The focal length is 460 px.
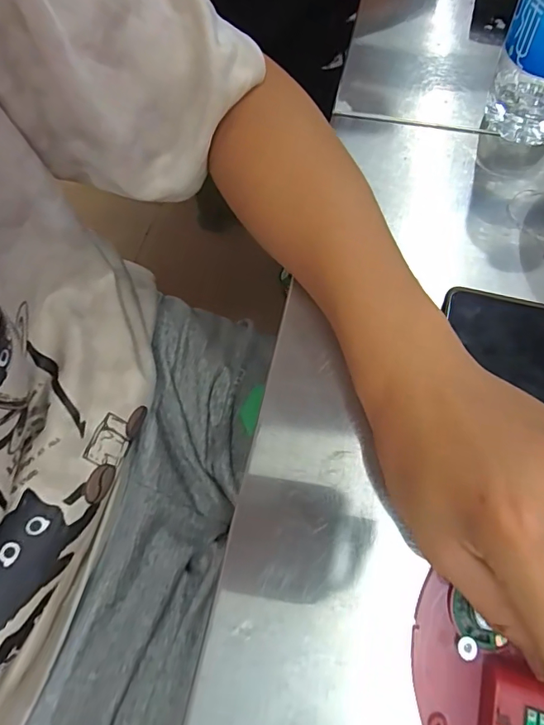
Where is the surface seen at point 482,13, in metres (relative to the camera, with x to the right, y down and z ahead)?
(0.191, -0.318, 0.336)

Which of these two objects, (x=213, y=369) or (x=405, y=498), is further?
(x=213, y=369)

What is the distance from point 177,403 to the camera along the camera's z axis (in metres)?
0.404

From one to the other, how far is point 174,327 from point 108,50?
0.232 metres

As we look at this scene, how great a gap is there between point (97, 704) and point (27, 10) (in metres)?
0.380

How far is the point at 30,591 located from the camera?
0.329 metres

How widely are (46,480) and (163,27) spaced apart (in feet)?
0.900

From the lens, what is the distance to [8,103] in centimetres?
22.5

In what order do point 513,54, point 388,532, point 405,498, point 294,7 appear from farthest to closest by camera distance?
point 294,7 → point 388,532 → point 513,54 → point 405,498

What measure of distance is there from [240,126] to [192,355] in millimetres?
199

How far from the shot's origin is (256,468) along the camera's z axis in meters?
0.555

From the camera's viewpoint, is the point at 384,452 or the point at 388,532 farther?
the point at 388,532

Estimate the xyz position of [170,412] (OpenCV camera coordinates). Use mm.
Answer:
(-70, 31, 404)

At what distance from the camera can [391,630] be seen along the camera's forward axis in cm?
46.0

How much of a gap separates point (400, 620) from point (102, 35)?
1.635 feet

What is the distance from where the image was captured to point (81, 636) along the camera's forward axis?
362 mm

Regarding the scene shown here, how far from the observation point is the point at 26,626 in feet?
1.085

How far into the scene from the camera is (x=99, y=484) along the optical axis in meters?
0.343

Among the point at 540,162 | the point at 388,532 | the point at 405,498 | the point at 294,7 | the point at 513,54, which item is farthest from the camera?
the point at 294,7

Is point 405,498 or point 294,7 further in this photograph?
point 294,7

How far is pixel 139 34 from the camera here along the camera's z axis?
23.0 cm

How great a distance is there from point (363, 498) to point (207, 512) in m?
0.182

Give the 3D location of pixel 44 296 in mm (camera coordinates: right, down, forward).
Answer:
(-147, -53, 350)
